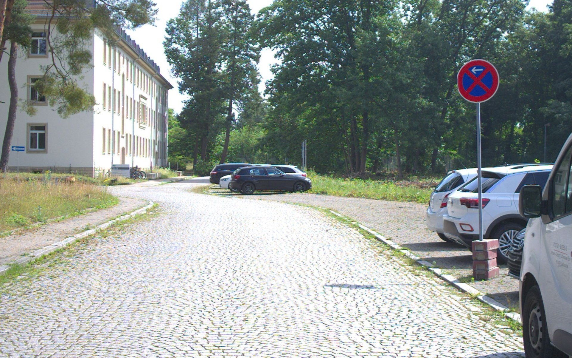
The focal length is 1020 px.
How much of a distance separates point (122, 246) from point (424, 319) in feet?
29.4

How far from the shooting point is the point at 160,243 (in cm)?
1911

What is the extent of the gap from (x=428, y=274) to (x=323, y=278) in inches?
81.6

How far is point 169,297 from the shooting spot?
37.7 feet

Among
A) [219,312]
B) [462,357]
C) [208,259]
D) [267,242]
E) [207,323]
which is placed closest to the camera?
[462,357]

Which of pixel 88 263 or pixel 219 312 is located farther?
pixel 88 263

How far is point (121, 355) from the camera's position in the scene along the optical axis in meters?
8.26

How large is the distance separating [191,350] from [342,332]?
5.44ft

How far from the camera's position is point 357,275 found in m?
14.3

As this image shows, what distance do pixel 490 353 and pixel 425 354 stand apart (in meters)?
0.66

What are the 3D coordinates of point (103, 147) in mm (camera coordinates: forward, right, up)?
(76515, -13532, 2042)

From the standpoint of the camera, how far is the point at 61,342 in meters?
8.77

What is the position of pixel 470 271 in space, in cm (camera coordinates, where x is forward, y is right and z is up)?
(1544, 282, -144)

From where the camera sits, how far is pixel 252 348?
27.8 feet

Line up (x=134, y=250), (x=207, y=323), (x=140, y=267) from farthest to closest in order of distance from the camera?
1. (x=134, y=250)
2. (x=140, y=267)
3. (x=207, y=323)

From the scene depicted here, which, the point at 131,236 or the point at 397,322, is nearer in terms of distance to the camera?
the point at 397,322

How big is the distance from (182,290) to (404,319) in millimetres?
2970

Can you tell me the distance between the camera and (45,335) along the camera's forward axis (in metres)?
9.07

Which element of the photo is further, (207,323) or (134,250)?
(134,250)

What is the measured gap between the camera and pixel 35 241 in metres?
18.6

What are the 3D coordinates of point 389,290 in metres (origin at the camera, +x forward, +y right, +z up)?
(12.90, 1.33, -1.44)

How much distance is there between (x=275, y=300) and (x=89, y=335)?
2.86 metres

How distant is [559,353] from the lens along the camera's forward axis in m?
7.37
